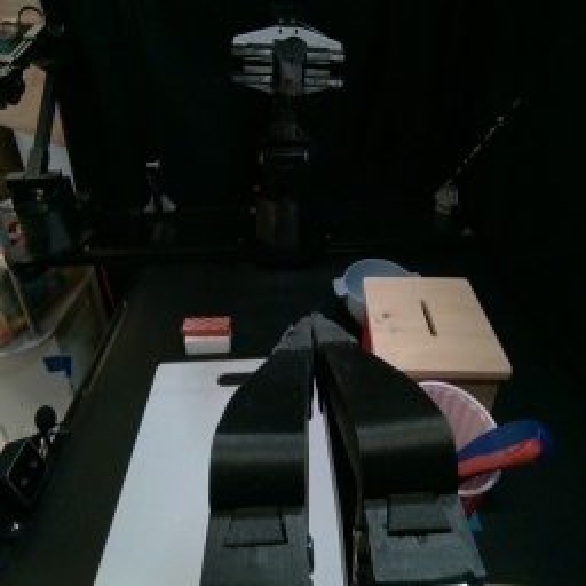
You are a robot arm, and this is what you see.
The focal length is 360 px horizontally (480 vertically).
At what distance from the camera does the surface at (568, 76) appear?
[A] 42.1 in
[B] 22.1 in
[C] 11.6 in
B
Which one's further back, the surface at (346, 532) or the surface at (214, 365)?
[A] the surface at (346, 532)
[B] the surface at (214, 365)
B
How far apart, point to point, are the surface at (516, 179) and the surface at (328, 275)?
[A] 26.6 in
[B] 9.1 in
[C] 15.6 in
C
Depth check: is the surface at (8, 161) in front of the surface at (516, 179) from the camera's point of view?
[A] No
[B] Yes
A
The surface at (493, 191) is less than 20 in from camera, true?
[A] No
[B] Yes
A
Guess how far the surface at (328, 275) is from the lens.
[A] 54.0 in
[B] 16.4 in
[C] 9.1 in
[D] 29.8 in
D
